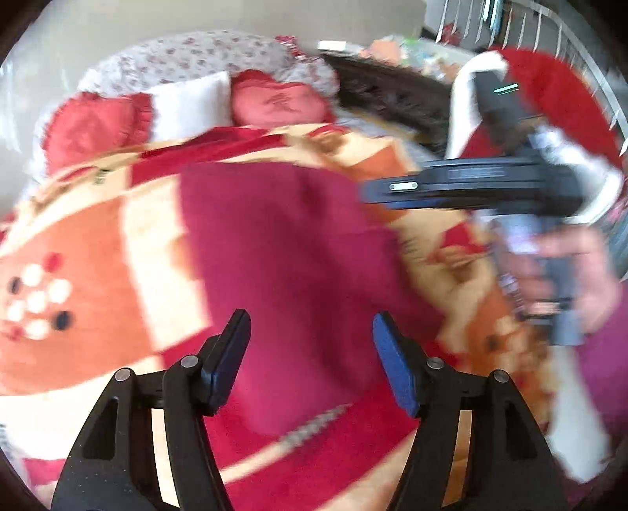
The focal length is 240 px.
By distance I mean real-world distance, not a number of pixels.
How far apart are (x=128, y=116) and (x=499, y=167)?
2.636 feet

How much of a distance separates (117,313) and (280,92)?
2.954 ft

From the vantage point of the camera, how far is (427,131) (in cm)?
92.5

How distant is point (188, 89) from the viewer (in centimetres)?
57.6

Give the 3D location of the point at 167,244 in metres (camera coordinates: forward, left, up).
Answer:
(0.240, 0.161, 0.013)

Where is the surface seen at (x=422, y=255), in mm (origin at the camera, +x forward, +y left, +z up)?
(331, -166, 1)

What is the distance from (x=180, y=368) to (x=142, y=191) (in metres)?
0.315

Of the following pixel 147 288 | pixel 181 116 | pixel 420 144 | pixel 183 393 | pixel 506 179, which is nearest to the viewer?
pixel 183 393

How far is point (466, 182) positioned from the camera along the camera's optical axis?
122 mm

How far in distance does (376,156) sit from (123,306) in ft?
1.899

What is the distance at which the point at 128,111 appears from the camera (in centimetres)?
45.4

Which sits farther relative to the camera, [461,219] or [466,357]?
[461,219]

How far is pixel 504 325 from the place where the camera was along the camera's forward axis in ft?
0.934

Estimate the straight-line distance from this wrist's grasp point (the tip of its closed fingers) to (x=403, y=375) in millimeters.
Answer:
67

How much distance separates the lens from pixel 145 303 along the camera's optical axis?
0.203 meters

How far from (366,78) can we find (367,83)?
3.1cm

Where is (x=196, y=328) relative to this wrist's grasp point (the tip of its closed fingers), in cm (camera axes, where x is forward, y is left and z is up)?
(7.3, 10.7, -3.3)

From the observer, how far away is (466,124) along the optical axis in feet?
1.498

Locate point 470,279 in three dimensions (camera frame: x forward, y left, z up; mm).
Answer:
(330, -259, -38)

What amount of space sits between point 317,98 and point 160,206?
829mm

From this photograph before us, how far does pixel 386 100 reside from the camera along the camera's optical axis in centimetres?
99.1

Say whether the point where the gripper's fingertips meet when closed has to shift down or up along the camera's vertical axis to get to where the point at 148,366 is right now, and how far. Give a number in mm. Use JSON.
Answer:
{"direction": "down", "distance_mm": 66}

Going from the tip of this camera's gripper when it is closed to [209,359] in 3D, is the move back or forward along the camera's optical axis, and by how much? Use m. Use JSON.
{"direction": "back", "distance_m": 0.056}

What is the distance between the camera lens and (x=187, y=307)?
21.2 centimetres

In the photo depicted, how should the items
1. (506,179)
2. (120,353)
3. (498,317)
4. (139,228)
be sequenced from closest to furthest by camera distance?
(506,179)
(120,353)
(139,228)
(498,317)

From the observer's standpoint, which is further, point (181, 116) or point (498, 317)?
point (181, 116)

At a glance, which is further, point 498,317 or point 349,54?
point 349,54
